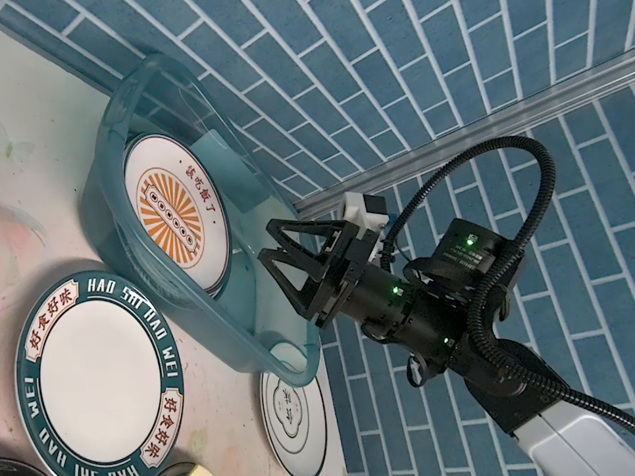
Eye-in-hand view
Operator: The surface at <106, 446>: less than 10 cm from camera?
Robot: no
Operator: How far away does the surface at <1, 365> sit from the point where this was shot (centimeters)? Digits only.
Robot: 27.3
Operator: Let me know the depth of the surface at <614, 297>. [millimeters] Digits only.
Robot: 736
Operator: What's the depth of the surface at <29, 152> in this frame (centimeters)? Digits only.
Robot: 35.4
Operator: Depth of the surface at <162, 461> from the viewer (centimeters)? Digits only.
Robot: 36.7
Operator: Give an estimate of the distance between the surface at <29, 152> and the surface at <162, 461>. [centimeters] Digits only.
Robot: 29.1
